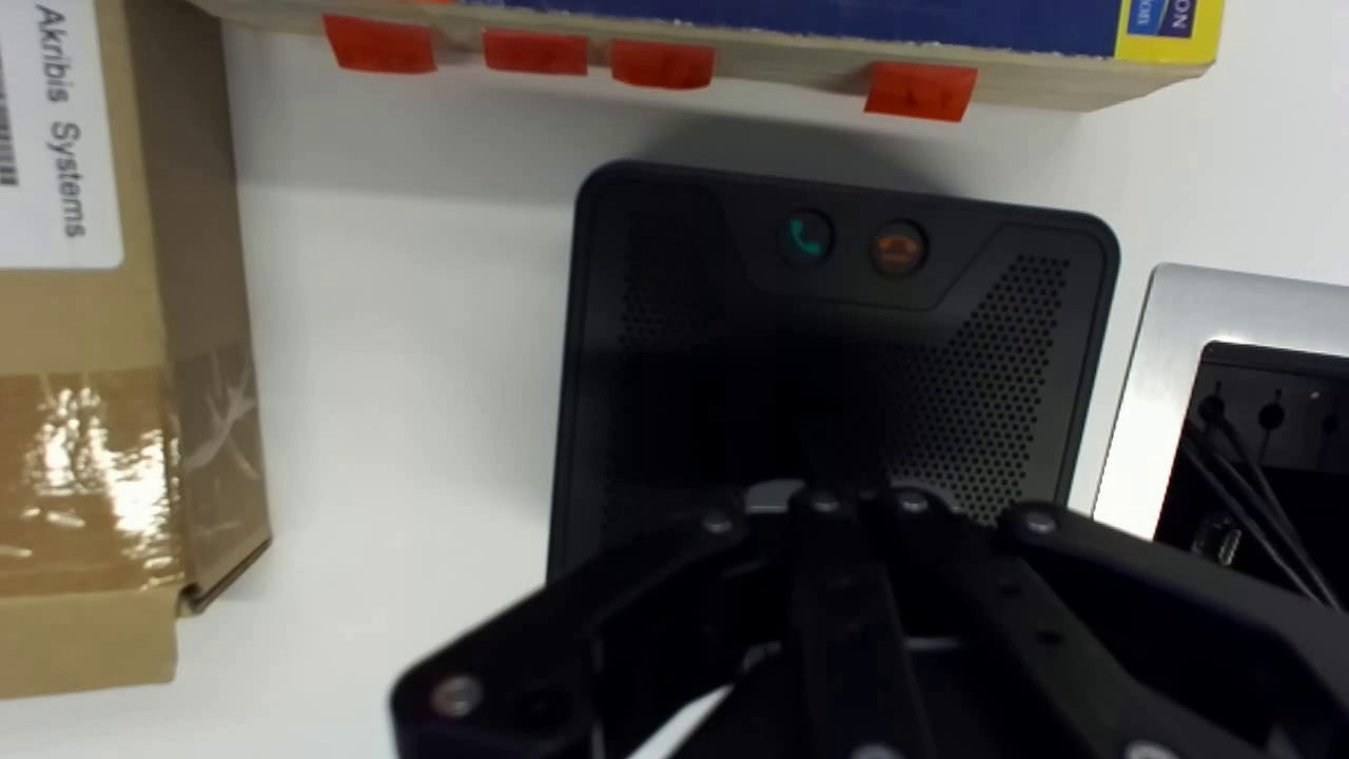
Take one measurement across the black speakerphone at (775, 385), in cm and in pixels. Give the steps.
True size: about 11.6 cm
Edges: (562, 368), (1087, 411)
Size in the image = sqrt((1087 - 562)^2 + (411 - 368)^2) = 527 px
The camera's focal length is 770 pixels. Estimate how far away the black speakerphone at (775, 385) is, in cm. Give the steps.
Depth = focal length * true size / size in the image = 770 * 11.6 / 527 = 16.9 cm
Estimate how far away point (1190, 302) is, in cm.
24.2
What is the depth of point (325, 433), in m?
0.238
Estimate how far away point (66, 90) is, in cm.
16.9
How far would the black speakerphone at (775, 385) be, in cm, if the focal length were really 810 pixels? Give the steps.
Depth = focal length * true size / size in the image = 810 * 11.6 / 527 = 17.8 cm
